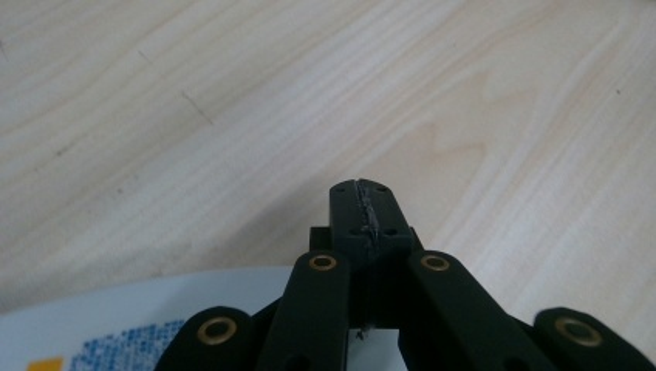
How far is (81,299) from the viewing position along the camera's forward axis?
8.7cm

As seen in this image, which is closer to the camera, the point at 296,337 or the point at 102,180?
the point at 296,337

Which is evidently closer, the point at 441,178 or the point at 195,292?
the point at 195,292

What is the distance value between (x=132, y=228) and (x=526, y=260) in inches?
5.89

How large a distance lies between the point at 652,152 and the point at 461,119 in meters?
0.09

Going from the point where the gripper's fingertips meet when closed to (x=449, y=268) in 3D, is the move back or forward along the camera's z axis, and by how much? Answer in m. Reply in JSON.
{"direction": "back", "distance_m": 0.043}

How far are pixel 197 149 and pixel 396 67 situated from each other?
0.09 metres

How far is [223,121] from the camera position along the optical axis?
0.435 ft

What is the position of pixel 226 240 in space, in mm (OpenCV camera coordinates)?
(-36, 20, 121)

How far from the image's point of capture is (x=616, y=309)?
0.429ft

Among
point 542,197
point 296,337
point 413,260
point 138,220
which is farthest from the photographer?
point 542,197

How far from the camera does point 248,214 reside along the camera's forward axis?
12.4 centimetres

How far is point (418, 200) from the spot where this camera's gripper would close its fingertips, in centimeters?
3.3

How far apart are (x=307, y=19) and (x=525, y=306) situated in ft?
0.49

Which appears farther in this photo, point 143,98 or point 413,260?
point 143,98

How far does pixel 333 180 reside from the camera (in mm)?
131

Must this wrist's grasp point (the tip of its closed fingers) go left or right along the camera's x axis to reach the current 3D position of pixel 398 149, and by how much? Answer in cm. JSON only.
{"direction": "right", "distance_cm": 1.9}

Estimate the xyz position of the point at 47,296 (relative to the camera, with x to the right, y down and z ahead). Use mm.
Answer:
(-92, 37, 109)

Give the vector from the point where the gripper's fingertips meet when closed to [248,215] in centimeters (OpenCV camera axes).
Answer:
(-4.0, 0.5, 1.1)

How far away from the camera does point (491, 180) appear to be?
139 millimetres

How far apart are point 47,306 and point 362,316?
0.263 feet

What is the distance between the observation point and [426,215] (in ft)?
0.43

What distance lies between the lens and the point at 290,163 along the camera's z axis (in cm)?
13.1

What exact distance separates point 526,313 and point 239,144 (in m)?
0.13

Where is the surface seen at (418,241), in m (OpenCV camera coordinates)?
(0.023, 0.014, 0.085)

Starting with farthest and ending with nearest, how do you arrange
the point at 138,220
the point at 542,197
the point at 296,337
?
the point at 542,197 > the point at 138,220 > the point at 296,337

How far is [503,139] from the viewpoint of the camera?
0.14 metres
